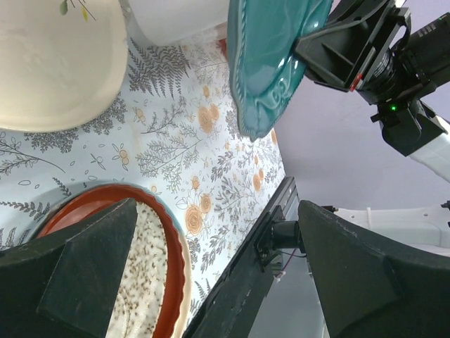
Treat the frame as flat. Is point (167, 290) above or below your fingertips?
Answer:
below
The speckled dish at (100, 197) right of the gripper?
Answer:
no
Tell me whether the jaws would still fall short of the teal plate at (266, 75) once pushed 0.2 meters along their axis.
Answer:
no
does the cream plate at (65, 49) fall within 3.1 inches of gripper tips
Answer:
no
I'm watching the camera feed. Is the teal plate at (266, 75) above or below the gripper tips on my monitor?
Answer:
above
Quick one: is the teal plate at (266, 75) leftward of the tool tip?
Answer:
no
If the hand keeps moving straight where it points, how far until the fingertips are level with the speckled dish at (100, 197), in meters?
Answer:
0.056
